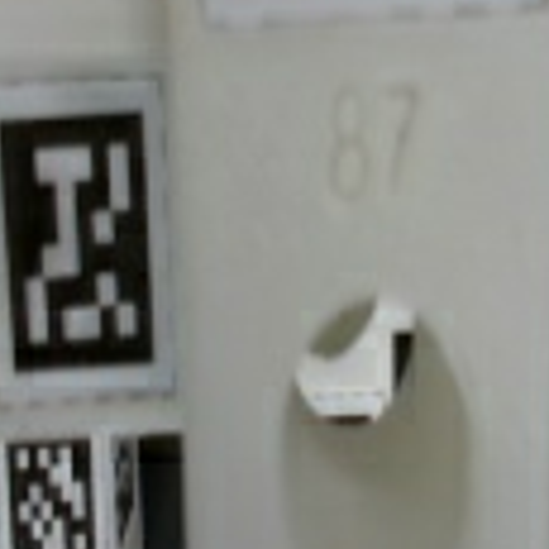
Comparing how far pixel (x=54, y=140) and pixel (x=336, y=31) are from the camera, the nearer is pixel (x=336, y=31).
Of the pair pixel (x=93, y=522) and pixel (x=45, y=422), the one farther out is pixel (x=93, y=522).
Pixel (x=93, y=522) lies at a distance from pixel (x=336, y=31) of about 167 mm.
